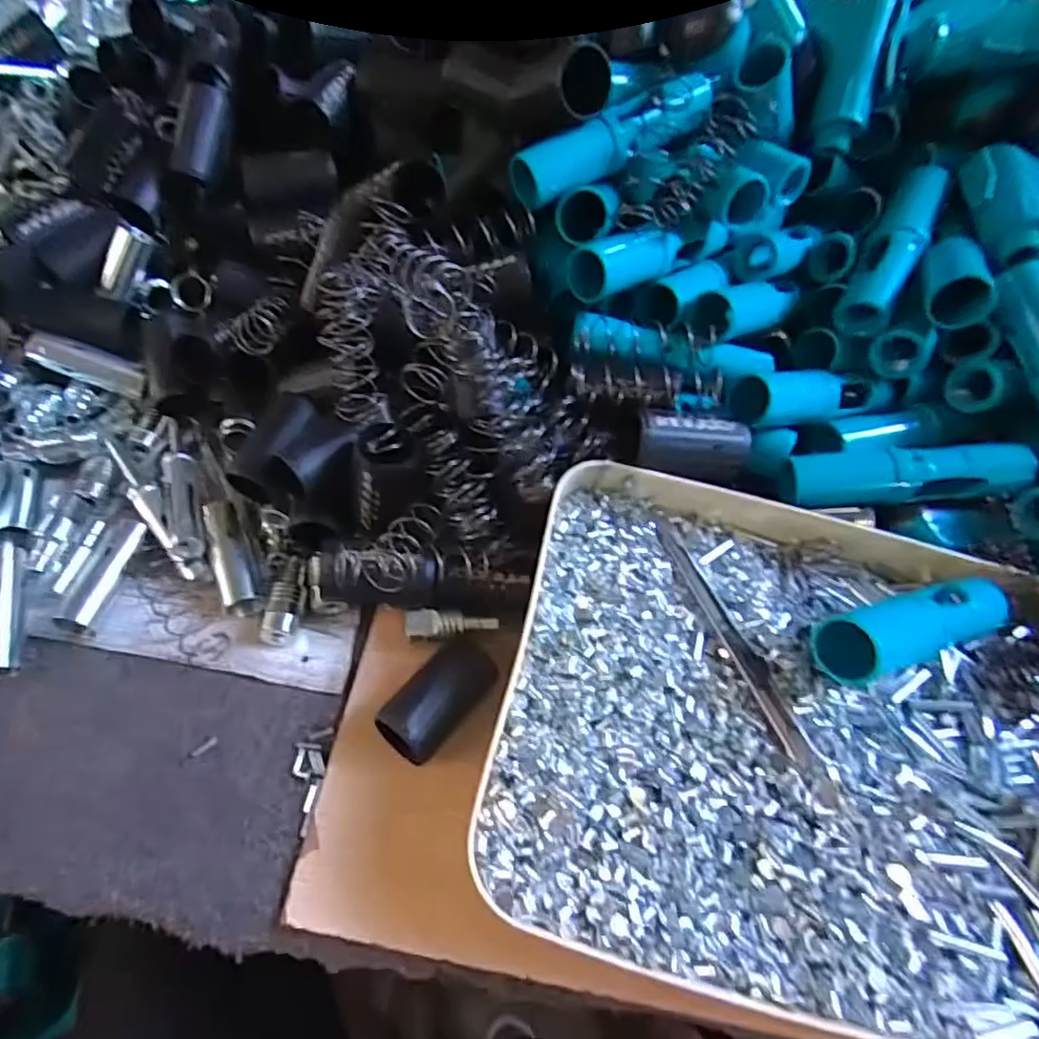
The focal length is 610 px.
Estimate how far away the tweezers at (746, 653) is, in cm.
29.7
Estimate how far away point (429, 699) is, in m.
0.299
